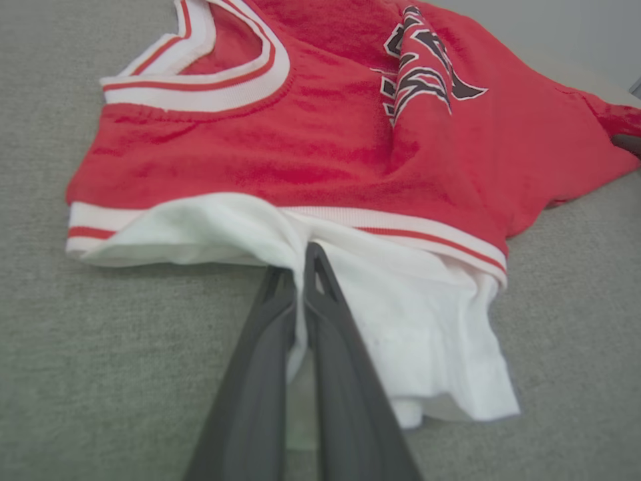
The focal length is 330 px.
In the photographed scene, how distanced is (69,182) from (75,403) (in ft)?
0.261

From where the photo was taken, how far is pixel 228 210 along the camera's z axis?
0.101 meters

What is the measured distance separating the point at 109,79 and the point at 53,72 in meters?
0.036

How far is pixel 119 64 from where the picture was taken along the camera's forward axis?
16.4cm

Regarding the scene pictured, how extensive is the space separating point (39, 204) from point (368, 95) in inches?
6.66

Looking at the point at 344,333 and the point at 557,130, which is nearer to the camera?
the point at 344,333

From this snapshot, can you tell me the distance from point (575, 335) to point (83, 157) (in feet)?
0.753

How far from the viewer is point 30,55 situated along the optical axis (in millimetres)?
152

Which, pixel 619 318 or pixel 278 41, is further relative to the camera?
pixel 278 41

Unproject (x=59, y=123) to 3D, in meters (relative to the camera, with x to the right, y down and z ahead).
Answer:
(-0.112, -0.050, 0.131)

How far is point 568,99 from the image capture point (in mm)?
293

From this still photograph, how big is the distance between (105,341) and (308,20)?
21.8 cm

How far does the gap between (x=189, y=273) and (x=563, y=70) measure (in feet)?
1.792

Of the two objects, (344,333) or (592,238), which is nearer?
(344,333)

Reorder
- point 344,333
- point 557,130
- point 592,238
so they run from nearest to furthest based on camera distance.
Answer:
point 344,333 → point 592,238 → point 557,130

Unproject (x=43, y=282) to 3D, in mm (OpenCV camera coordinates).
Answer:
(-89, 14, 99)

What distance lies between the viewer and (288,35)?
0.687 ft

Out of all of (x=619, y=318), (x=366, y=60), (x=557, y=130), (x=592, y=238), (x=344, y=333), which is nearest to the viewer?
(x=344, y=333)

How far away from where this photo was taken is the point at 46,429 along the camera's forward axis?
8.2cm

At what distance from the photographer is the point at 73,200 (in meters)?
0.109

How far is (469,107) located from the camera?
0.741ft

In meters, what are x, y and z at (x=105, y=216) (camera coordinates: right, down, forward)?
(-0.075, -0.008, 0.109)

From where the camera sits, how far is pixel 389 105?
19.2cm
